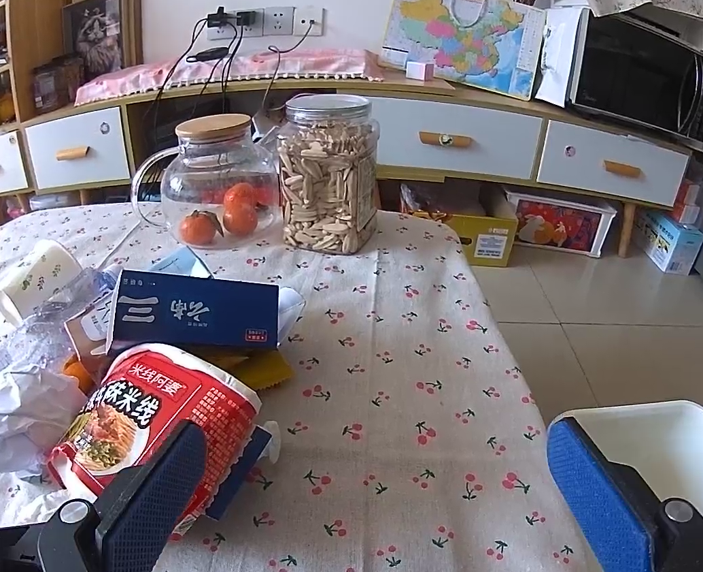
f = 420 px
The distance from the camera to the surface at column 431, row 491 is 22 cm.
The distance from the camera to the surface at column 328, row 6 is 99 cm.
The distance from the camera to the surface at column 589, row 386 is 70 cm.
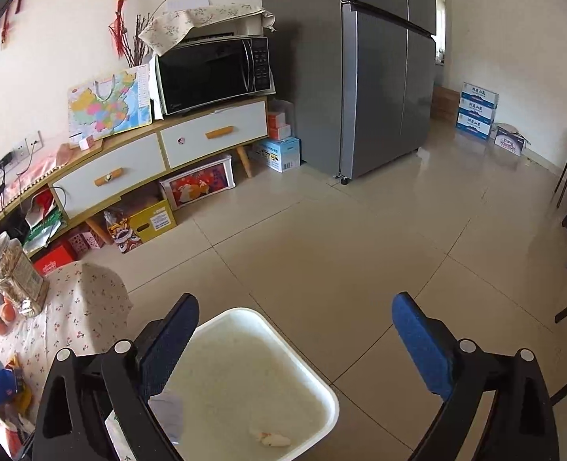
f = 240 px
The distance from the camera to the surface at column 320, row 388 is 25 cm.
The distance from the camera to the surface at column 343, row 67 is 77 cm.
The distance from the camera to the surface at column 241, row 349 is 38 cm.
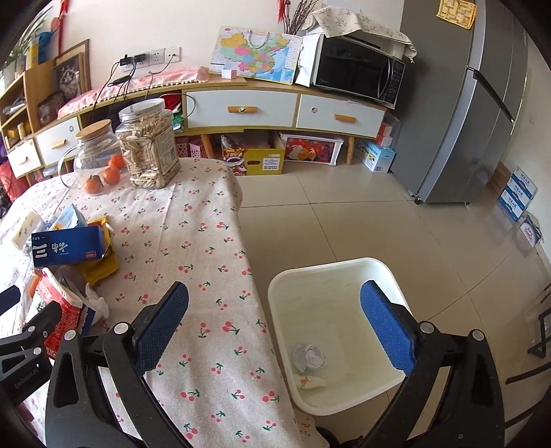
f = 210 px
The distance from the camera to the surface at column 162, row 283 is 23 cm.
The distance from the camera to the surface at column 401, row 246 is 76 cm.
The distance from the camera to the surface at column 183, row 107 is 73 cm.
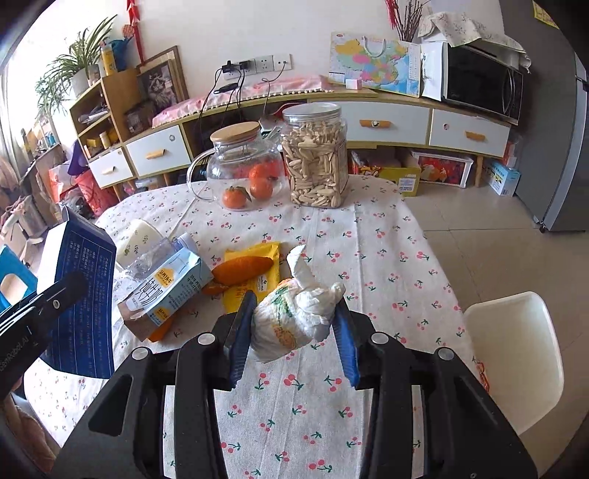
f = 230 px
The distance from the camera to the surface at column 349, row 404 is 16 cm.
The distance from the camera to the surface at column 380, row 202 is 35 cm.
The distance from the camera to the surface at column 427, row 179 is 93 cm.
